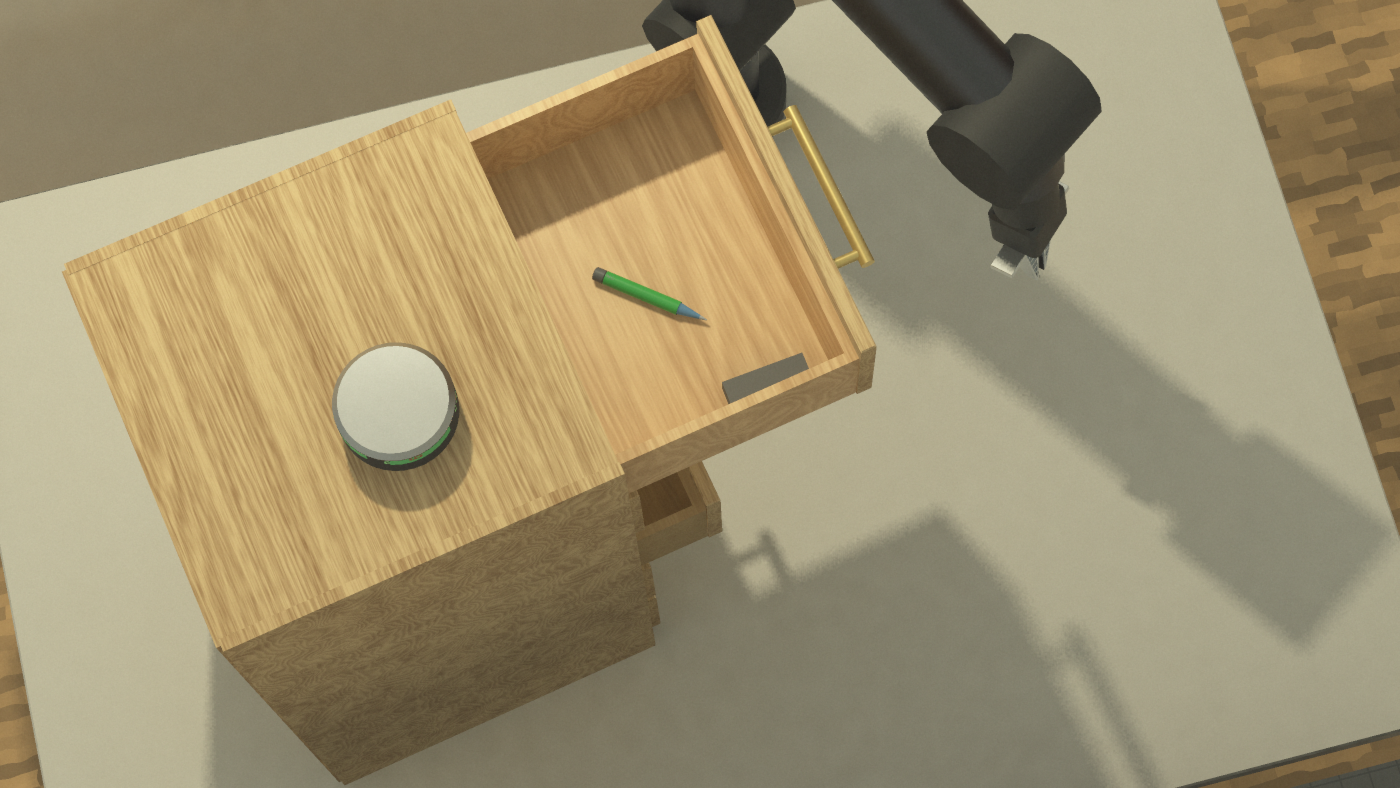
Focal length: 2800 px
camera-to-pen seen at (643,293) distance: 7 ft.
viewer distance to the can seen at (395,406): 6 ft.
